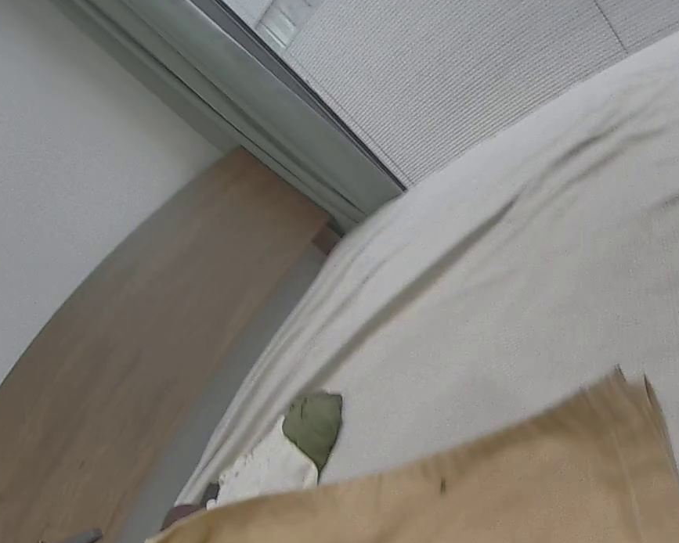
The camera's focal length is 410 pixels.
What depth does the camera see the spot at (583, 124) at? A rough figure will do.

52 centimetres

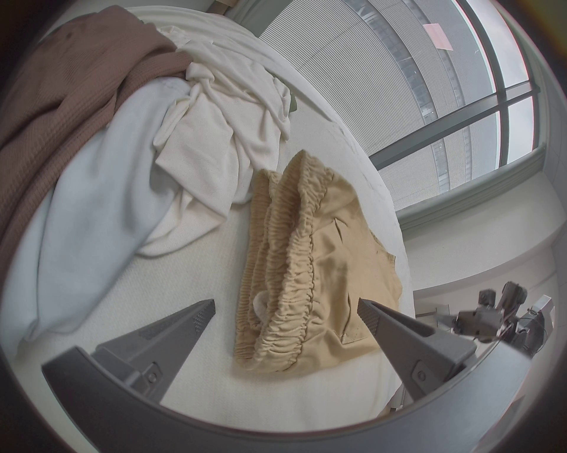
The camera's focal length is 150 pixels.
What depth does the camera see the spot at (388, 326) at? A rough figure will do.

6 centimetres

